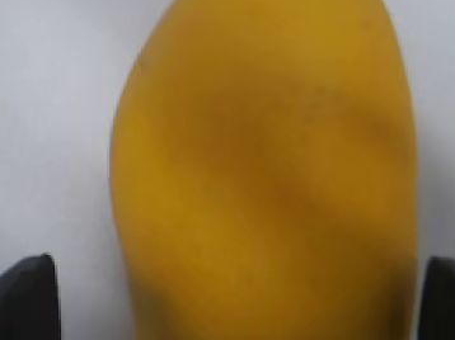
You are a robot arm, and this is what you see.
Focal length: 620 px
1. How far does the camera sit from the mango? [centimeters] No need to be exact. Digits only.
11
